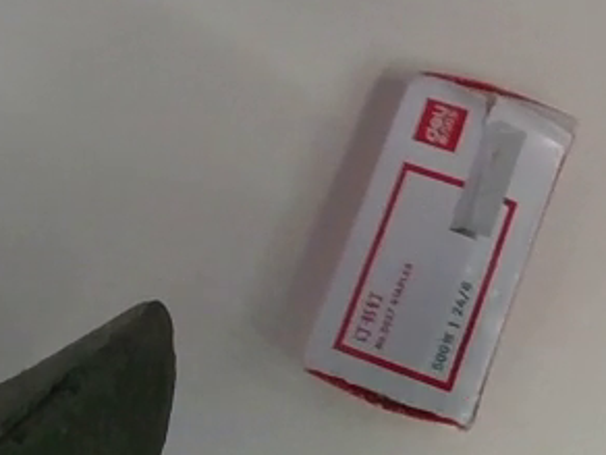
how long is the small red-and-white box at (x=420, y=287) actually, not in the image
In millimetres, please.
73
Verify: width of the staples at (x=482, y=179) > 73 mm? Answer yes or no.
No
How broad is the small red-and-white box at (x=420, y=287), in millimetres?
37
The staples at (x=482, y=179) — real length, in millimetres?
73
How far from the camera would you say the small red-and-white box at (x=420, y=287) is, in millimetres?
189
